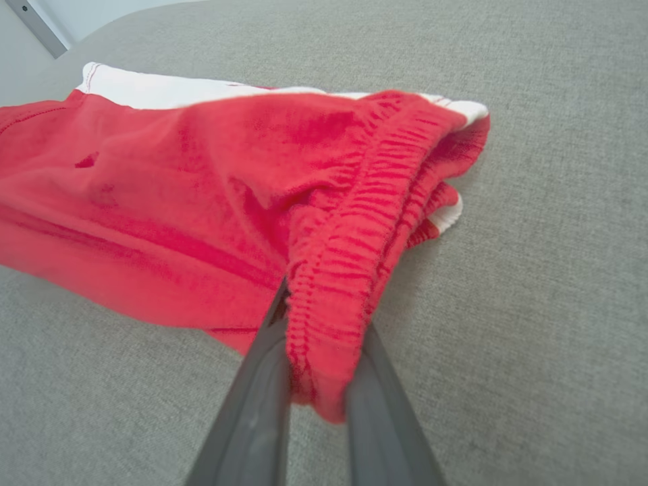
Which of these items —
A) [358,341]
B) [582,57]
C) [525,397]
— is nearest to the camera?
[358,341]

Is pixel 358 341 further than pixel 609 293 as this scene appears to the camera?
No

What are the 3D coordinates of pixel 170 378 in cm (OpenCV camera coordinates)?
(-6.1, 5.4, 13.1)

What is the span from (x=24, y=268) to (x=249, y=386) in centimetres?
16.4

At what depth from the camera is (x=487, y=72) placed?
0.164m

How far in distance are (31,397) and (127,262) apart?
0.081 m

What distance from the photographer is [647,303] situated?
9.6 cm

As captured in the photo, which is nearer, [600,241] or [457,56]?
[600,241]

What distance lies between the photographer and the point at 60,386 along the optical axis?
147 mm

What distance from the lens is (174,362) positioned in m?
0.134

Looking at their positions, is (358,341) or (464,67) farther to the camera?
(464,67)

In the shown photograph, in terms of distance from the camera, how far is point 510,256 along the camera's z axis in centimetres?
11.3

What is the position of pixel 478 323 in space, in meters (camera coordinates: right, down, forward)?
(0.050, 0.026, 0.106)

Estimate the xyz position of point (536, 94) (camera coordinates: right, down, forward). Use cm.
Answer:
(9.7, -6.8, 14.8)

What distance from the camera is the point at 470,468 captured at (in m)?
0.092

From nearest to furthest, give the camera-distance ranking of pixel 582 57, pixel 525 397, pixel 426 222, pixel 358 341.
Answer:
pixel 358 341 → pixel 525 397 → pixel 426 222 → pixel 582 57

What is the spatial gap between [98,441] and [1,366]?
0.085 metres

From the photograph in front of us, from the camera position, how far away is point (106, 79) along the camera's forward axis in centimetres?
24.6

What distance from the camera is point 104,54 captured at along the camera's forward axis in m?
0.336

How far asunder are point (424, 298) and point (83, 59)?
1.437ft

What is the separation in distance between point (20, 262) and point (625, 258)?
25.3cm

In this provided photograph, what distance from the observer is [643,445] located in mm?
82

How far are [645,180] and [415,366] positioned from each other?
0.107 metres
